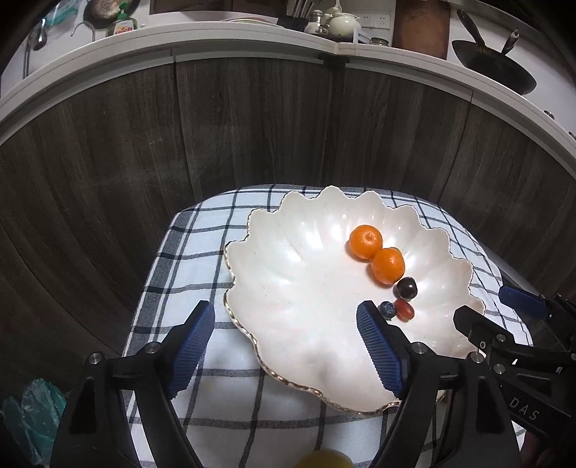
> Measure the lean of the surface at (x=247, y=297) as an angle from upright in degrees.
approx. 29°
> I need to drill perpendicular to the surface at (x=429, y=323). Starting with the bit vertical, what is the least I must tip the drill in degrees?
approx. 30°
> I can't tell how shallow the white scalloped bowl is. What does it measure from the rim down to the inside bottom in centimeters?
approx. 6.2 centimetres
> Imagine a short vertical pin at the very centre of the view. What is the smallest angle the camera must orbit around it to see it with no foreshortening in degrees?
approx. 42°
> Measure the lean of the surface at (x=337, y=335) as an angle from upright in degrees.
approx. 87°
